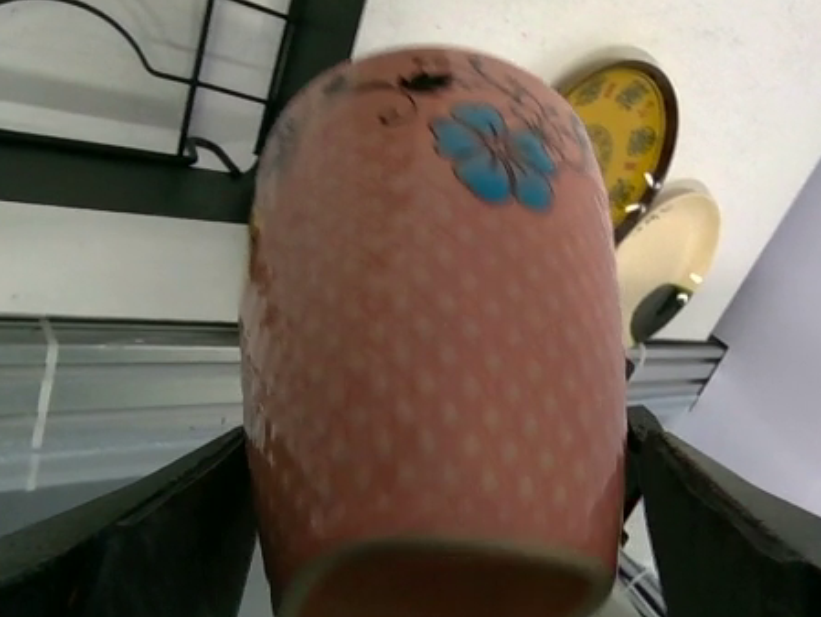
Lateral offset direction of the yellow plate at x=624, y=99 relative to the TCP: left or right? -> Pretty sure it's right.
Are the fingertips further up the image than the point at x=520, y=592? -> Yes.
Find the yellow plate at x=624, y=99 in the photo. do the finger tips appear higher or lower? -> In the photo, the finger tips appear lower than the yellow plate at x=624, y=99.
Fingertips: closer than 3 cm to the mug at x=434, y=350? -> No
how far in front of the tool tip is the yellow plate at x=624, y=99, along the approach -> Estimated 35.1 cm.
